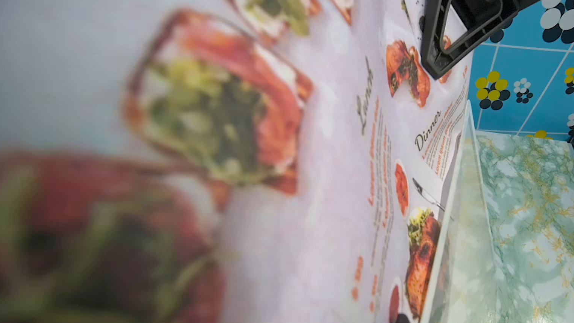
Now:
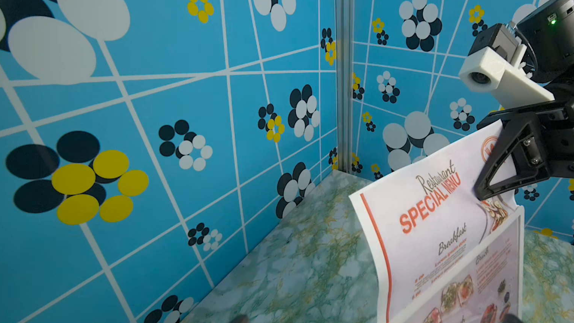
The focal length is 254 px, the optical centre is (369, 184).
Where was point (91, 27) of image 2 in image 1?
out of view
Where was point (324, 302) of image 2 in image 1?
hidden
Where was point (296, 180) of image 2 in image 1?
hidden
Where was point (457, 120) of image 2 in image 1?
hidden
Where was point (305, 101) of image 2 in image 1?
hidden
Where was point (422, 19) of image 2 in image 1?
out of view
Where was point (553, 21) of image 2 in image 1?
moved
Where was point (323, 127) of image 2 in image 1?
hidden
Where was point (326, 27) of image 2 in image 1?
out of view
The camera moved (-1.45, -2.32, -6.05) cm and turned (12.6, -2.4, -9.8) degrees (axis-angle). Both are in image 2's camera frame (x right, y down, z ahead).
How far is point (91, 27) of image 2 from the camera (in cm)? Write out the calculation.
Match in image 1: out of view, so can't triangulate
Depth by eye: about 25.6 cm
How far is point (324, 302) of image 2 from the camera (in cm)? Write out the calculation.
Match in image 1: hidden, so can't triangulate
Depth by eye: about 48.8 cm
